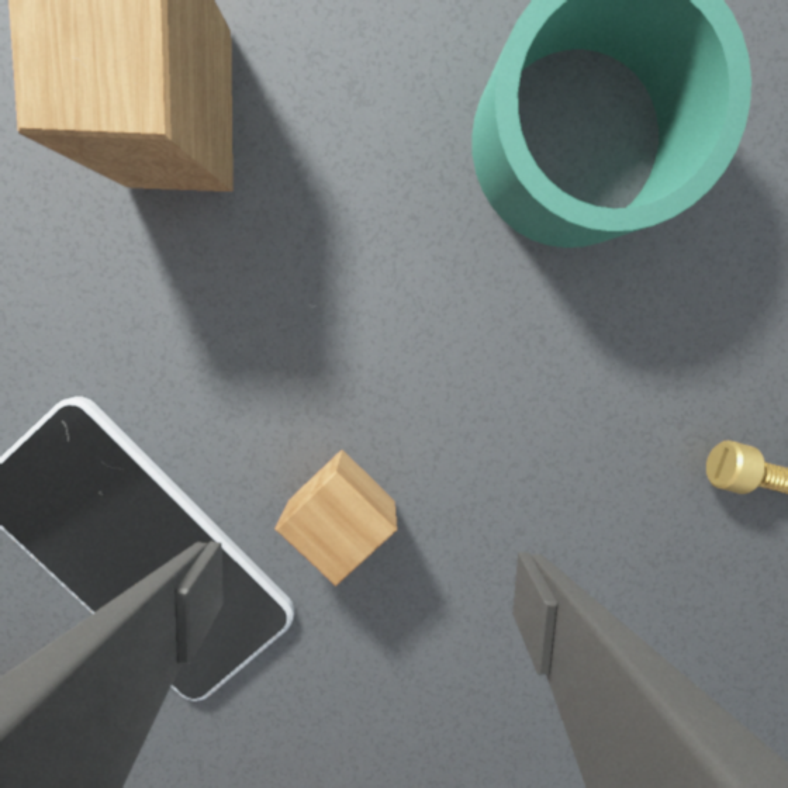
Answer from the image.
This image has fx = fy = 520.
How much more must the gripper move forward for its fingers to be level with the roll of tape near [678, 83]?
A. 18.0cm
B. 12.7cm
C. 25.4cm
B
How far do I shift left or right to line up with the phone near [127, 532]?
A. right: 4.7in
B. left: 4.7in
B
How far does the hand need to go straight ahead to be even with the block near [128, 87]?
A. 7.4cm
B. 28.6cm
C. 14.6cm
A
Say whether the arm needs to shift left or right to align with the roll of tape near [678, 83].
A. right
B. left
A
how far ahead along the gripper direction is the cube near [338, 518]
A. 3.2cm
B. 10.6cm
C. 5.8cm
B
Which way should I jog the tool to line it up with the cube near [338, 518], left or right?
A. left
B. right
A
